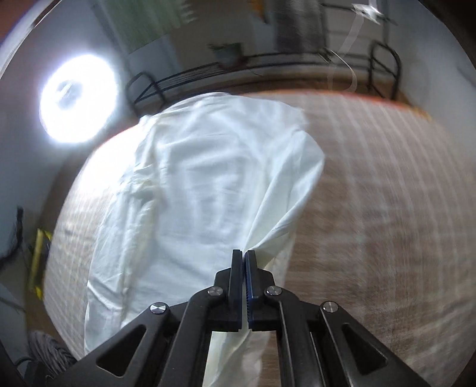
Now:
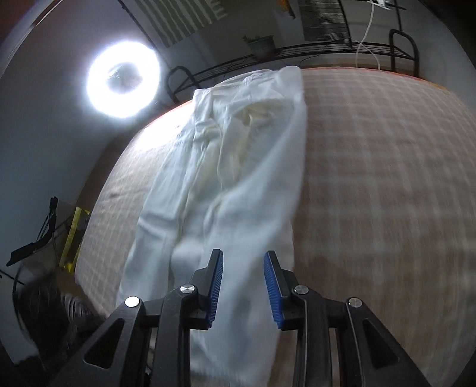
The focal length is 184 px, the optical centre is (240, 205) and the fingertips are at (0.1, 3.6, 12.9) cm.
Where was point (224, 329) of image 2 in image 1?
out of view
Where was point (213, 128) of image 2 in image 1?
[148, 184]
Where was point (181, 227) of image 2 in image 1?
[125, 301]
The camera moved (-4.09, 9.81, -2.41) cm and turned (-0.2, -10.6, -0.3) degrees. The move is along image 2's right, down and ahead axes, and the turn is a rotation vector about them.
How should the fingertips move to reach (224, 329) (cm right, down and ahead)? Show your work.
Match in image 1: out of view, so can't triangulate
Depth by eye ~ 13.3 cm
Right of the camera ~ -1.4 cm
Down from the camera ~ 10.9 cm
Offset = (right, down, depth) - fingertips = (-1.4, 10.9, 13.3) - (0.1, 3.6, 12.9) = (-1.5, 7.3, 0.4) cm
Between the fingers? no
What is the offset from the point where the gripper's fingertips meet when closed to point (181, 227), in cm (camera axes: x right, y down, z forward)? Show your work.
Match in image 1: (125, 301)
Lens distortion: too large to triangulate
Depth by eye ~ 23.0 cm
Right of the camera ~ -7.8 cm
Down from the camera ~ 3.0 cm
Offset = (right, down, depth) - fingertips = (-7.8, 3.0, 23.0) - (0.1, 3.6, 12.9) = (-7.9, -0.6, 10.1) cm
Between the fingers? no
